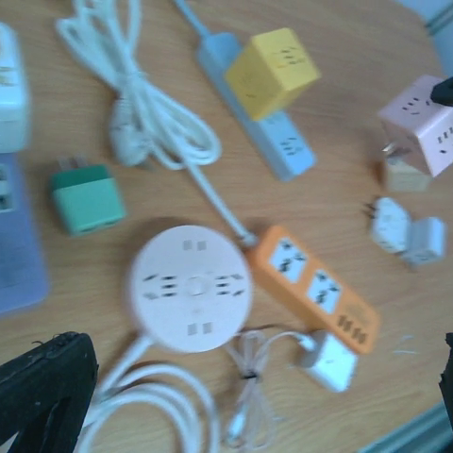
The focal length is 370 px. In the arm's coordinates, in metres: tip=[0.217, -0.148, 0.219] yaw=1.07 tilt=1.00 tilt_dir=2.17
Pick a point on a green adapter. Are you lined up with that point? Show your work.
Green adapter: pixel (88, 200)
Going straight down, the gripper lands at: (89, 365)
Gap right in the picture ≈ -0.027 m
Gap up in the picture ≈ 0.112 m
Picture right, in the arm's axes = (cos(yaw), sin(yaw)) = (cos(1.07), sin(1.07)) = (0.480, 0.877)
Picture up, in the arm's axes = (-sin(yaw), cos(yaw)) = (-0.877, 0.480)
Move = gap right × picture right + gap up × picture up = -0.027 × (0.480, 0.877) + 0.112 × (-0.877, 0.480) = (-0.111, 0.030) m
New position = tip + move = (0.217, -0.148) + (-0.111, 0.030) = (0.106, -0.118) m
Distance to move = √((-0.111)² + 0.030²) = 0.115 m
Lined up (within 0.02 m)? 0.115 ≥ 0.02, so no
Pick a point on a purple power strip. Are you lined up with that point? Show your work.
Purple power strip: pixel (6, 271)
Going straight down, the gripper lands at: (89, 365)
Gap right in the picture ≈ -0.063 m
Gap up in the picture ≈ 0.052 m
Picture right, in the arm's axes = (cos(yaw), sin(yaw)) = (cos(1.07), sin(1.07)) = (0.480, 0.877)
Picture up, in the arm's axes = (-sin(yaw), cos(yaw)) = (-0.877, 0.480)
Move = gap right × picture right + gap up × picture up = -0.063 × (0.480, 0.877) + 0.052 × (-0.877, 0.480) = (-0.076, -0.030) m
New position = tip + move = (0.217, -0.148) + (-0.076, -0.030) = (0.141, -0.178) m
Distance to move = √((-0.076)² + (-0.030)²) = 0.082 m
Lined up (within 0.02 m)? 0.082 ≥ 0.02, so no
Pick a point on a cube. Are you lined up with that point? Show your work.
Cube: pixel (274, 68)
Going straight down, the gripper lands at: (89, 365)
Gap right in the picture ≈ 0.091 m
Gap up in the picture ≈ 0.255 m
Picture right, in the arm's axes = (cos(yaw), sin(yaw)) = (cos(1.07), sin(1.07)) = (0.480, 0.877)
Picture up, in the arm's axes = (-sin(yaw), cos(yaw)) = (-0.877, 0.480)
Move = gap right × picture right + gap up × picture up = 0.091 × (0.480, 0.877) + 0.255 × (-0.877, 0.480) = (-0.180, 0.202) m
New position = tip + move = (0.217, -0.148) + (-0.180, 0.202) = (0.037, 0.054) m
Distance to move = √((-0.180)² + 0.202²) = 0.271 m
Lined up (within 0.02 m)? 0.271 ≥ 0.02, so no
